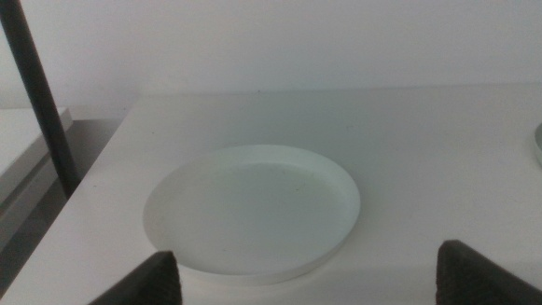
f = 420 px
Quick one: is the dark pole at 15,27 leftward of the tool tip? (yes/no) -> yes
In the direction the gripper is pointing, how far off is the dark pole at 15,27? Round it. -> 31cm
